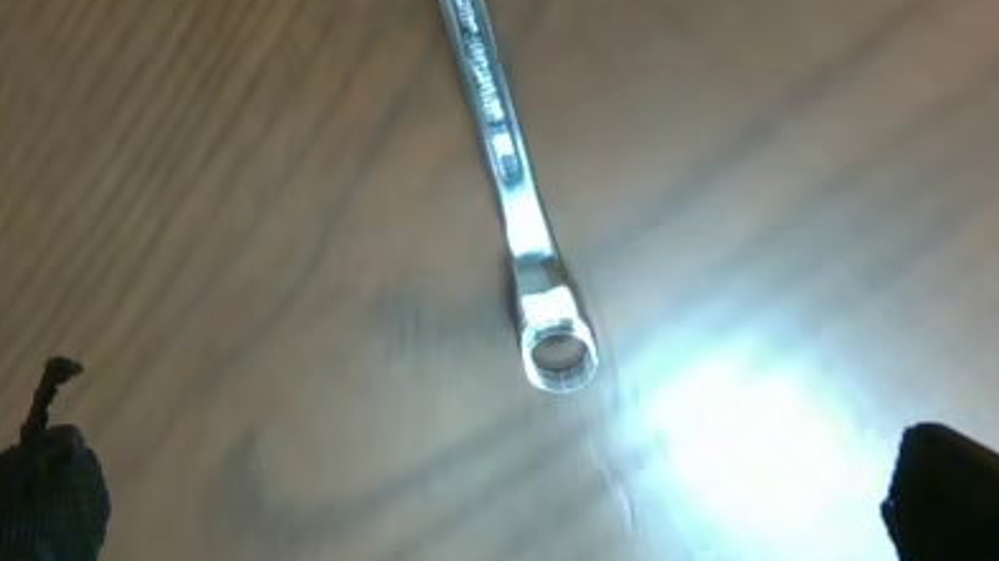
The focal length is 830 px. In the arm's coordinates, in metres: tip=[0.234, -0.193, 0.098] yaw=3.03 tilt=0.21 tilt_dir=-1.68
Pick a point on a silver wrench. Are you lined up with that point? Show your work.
Silver wrench: pixel (556, 333)
Going straight down, the gripper lands at: (492, 235)
Error right in the image ≈ 0.017 m
Error up in the image ≈ -0.025 m
Image right, in the arm's axes = (cos(yaw), sin(yaw)) = (cos(3.03), sin(3.03)) = (-0.994, 0.111)
Image up, in the arm's axes = (-sin(yaw), cos(yaw)) = (-0.111, -0.994)
Move = error right · image right + error up · image up = 0.017 · (-0.994, 0.111) + (-0.025) · (-0.111, -0.994) = (-0.014, 0.027) m
Target = tip + move = (0.234, -0.193) + (-0.014, 0.027) = (0.220, -0.166) m
Distance to move = √((-0.014)² + 0.027²) = 0.030 m
Lined up (within 0.02 m)? 0.030 ≥ 0.02, so no
